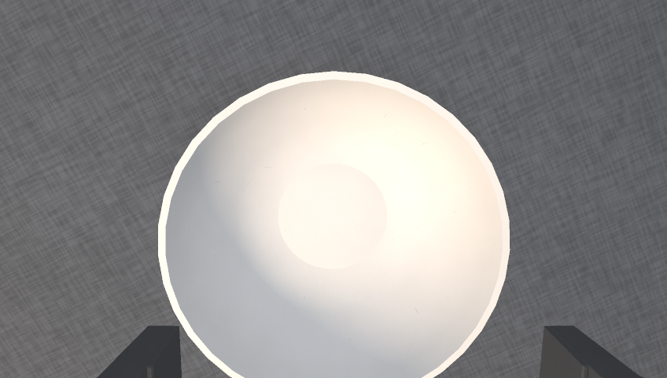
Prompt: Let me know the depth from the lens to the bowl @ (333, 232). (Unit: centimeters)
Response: approx. 25.0 centimeters

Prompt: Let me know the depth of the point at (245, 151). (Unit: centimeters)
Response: approx. 22.2 centimeters

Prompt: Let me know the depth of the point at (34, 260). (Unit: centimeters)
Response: approx. 25.4 centimeters

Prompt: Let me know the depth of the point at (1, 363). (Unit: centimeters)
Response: approx. 26.6 centimeters

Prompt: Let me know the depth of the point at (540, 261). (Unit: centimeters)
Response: approx. 26.0 centimeters

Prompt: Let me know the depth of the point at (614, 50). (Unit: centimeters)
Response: approx. 23.7 centimeters

